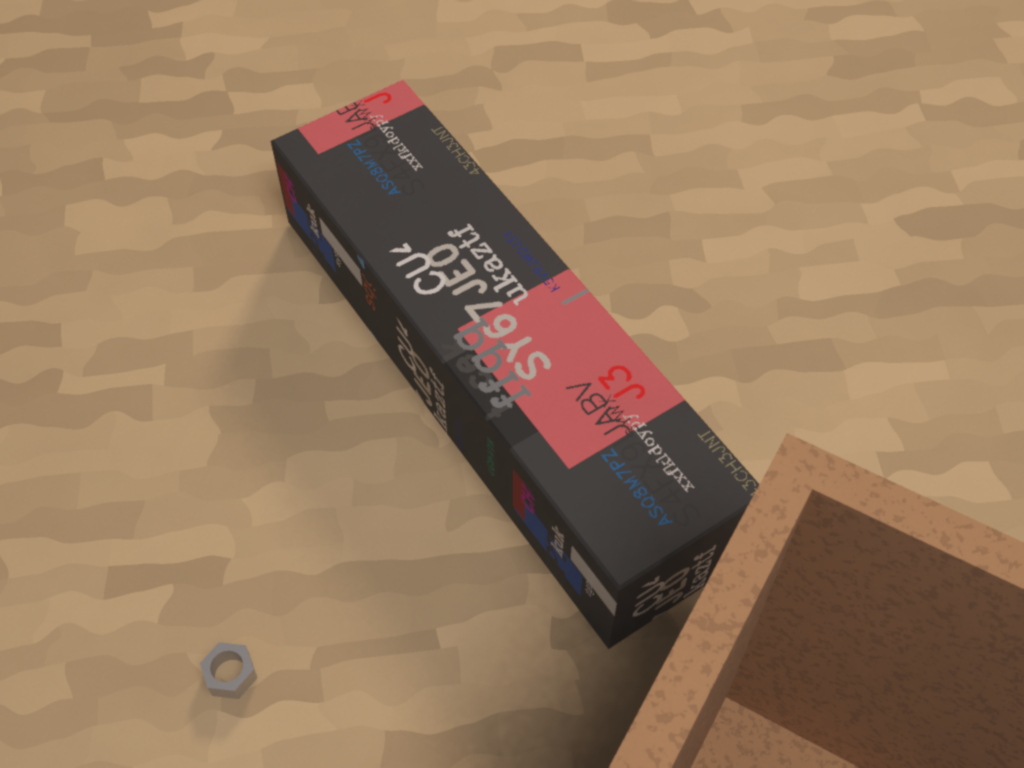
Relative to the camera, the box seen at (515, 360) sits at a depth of 36 cm.
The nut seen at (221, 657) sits 35 cm from the camera.
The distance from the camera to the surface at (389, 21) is 49 cm.
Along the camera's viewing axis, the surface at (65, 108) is 47 cm out.
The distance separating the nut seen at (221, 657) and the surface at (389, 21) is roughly 26 cm.
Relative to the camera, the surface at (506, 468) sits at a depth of 35 cm.
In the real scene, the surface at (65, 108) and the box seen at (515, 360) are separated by 22 cm, point to point.
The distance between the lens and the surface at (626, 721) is 34 cm.
